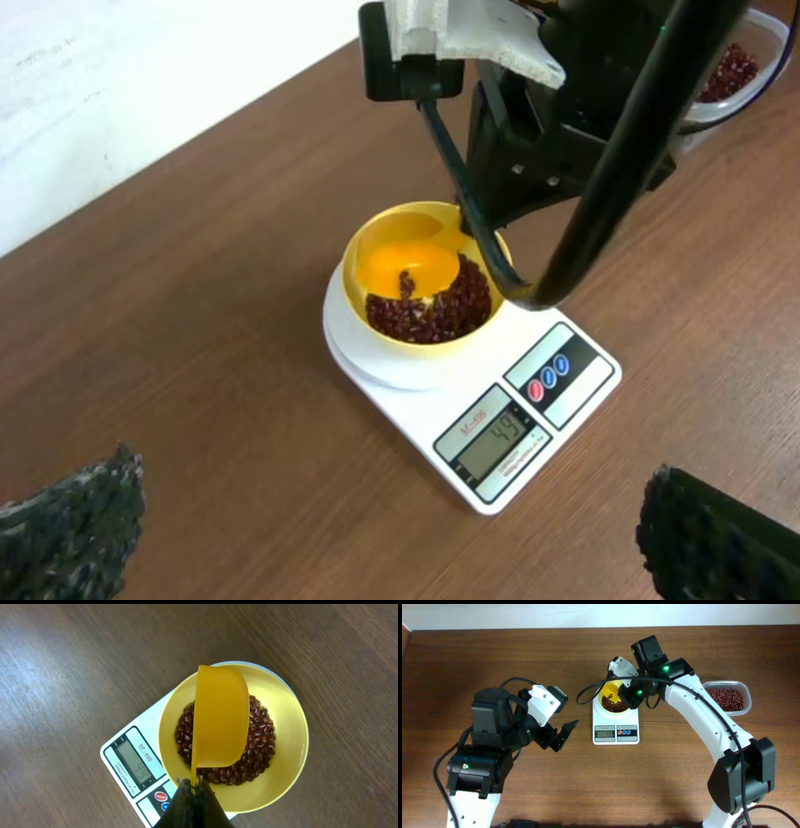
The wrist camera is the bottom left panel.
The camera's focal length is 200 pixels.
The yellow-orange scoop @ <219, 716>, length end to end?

about 5.6 cm

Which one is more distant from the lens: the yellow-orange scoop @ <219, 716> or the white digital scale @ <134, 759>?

the white digital scale

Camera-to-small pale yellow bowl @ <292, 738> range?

about 16.9 cm

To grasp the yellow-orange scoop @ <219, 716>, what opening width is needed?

about 2.9 cm

